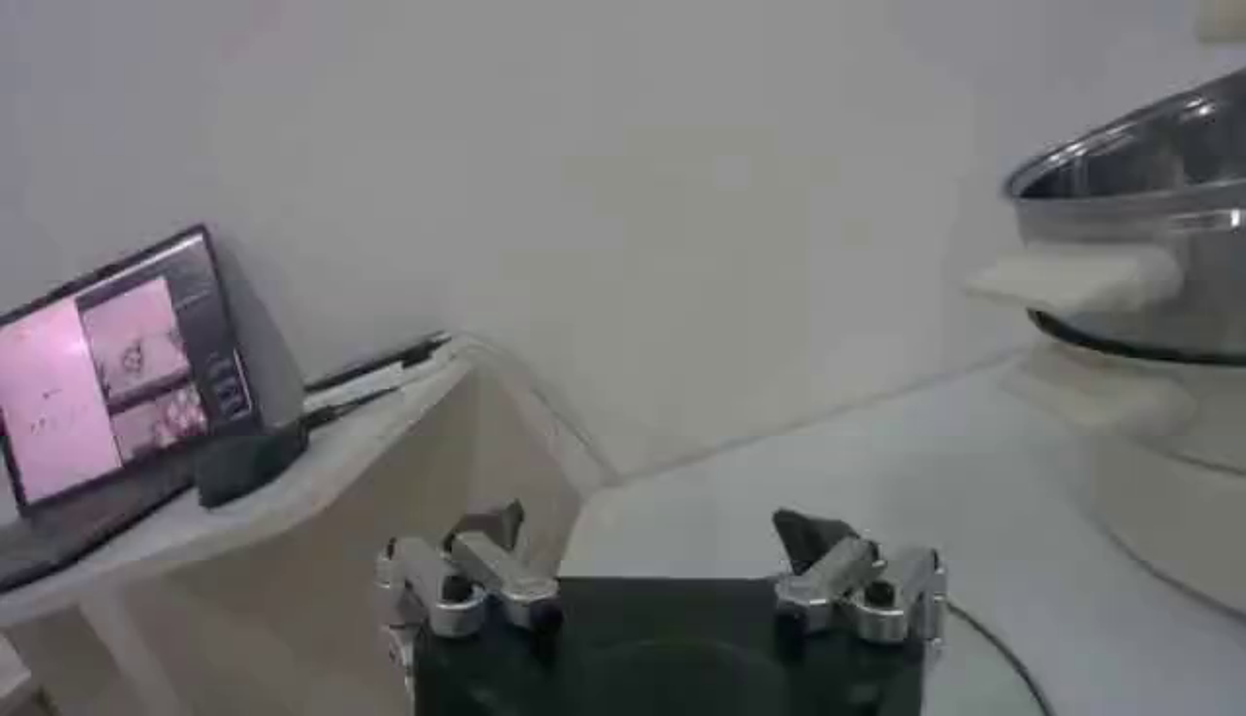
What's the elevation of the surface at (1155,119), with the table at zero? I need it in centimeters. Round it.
20

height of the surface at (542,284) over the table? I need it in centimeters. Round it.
23

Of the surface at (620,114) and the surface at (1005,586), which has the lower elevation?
surface at (1005,586)

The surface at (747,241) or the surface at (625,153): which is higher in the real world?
surface at (625,153)

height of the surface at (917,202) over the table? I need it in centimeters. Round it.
17

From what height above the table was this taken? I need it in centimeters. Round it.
29

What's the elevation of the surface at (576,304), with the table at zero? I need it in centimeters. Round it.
20

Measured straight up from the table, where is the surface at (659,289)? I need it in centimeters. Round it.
18

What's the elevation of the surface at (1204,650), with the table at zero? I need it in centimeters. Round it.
0

